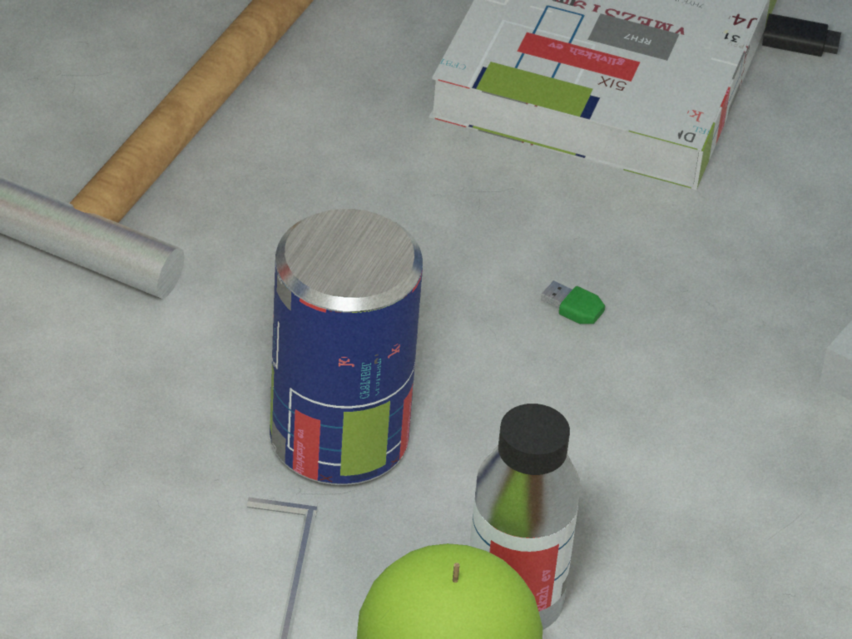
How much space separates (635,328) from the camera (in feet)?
4.927

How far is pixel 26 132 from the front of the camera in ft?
5.178

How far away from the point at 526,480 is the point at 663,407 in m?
0.184

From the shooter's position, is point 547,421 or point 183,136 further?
point 183,136

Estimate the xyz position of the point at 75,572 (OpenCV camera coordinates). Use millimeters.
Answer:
(-159, 114, 1369)

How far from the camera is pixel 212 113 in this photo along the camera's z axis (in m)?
1.582

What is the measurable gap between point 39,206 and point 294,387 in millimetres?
201

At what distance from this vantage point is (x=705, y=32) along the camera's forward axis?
1.626 meters

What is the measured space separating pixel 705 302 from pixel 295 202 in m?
0.216

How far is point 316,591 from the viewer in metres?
1.369

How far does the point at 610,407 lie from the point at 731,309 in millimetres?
96

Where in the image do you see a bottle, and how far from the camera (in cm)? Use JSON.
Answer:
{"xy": [530, 503], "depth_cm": 130.0}

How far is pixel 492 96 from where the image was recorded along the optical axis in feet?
5.195

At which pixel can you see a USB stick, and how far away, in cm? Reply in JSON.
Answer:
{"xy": [574, 303], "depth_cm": 150.0}

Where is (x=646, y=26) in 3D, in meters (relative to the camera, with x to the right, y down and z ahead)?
(0.119, -0.158, 1.627)

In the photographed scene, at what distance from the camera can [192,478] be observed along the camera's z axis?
141.3 centimetres

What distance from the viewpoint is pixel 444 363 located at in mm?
1477

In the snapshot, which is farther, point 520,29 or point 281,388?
point 520,29

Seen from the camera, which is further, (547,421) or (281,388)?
(281,388)
